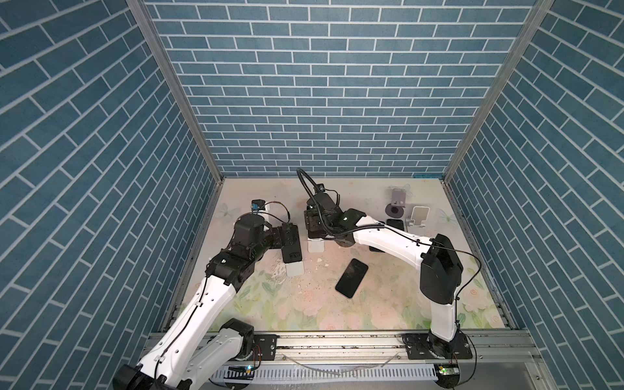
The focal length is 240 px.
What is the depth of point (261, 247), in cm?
62.4
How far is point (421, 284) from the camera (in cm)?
52.1
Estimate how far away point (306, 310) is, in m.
0.831
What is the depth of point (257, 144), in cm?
112.9
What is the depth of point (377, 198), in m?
1.167
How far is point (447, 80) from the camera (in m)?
0.907
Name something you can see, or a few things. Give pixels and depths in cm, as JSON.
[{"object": "white stand", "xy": [296, 269], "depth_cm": 91.8}]
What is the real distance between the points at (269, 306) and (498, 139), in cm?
105.6
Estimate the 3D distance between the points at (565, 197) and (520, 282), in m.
0.326
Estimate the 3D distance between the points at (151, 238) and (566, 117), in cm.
128.5
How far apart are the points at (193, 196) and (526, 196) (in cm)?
127.1
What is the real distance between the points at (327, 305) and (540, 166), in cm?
81.5
